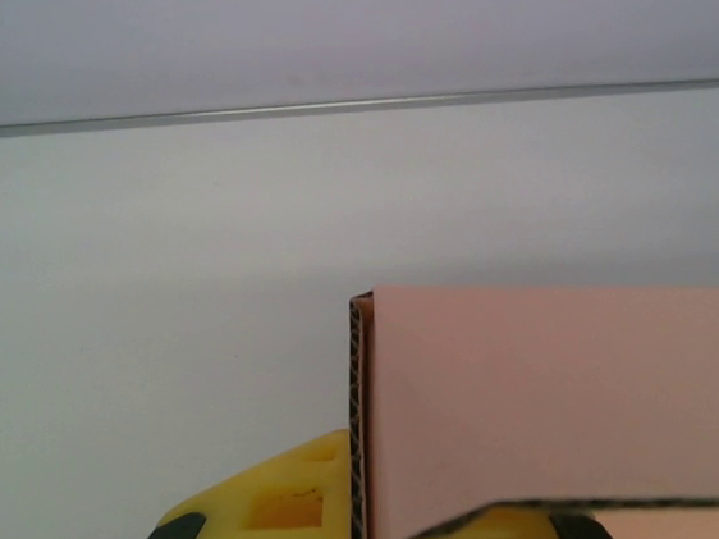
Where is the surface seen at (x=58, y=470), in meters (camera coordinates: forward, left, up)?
(0.271, 0.165, -0.110)

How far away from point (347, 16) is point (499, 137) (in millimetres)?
192

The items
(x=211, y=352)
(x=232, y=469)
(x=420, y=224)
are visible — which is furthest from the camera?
(x=420, y=224)

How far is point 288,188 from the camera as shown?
42.9 cm

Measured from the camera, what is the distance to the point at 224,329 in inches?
13.20

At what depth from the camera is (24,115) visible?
1.645ft

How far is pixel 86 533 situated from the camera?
0.827 feet

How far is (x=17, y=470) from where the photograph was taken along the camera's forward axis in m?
0.271

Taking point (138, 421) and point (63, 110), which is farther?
point (63, 110)

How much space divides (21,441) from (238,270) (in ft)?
0.544

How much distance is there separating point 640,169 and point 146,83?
0.490 meters

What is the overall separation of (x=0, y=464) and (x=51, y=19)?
15.10 inches

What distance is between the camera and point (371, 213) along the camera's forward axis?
0.413 m

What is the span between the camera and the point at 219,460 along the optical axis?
0.279 m

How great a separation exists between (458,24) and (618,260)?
292mm

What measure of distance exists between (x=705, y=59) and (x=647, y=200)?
26.5 centimetres

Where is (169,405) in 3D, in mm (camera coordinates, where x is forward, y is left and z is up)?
(299, 114, -81)

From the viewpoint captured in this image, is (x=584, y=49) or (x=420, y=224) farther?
(x=584, y=49)

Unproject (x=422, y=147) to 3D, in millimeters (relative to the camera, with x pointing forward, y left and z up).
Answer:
(473, -60, 114)

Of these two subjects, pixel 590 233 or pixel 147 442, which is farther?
pixel 590 233

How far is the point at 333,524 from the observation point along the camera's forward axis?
6.3 cm

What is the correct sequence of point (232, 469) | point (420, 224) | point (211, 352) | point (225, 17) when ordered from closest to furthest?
1. point (232, 469)
2. point (211, 352)
3. point (420, 224)
4. point (225, 17)

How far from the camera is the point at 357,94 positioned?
532 mm
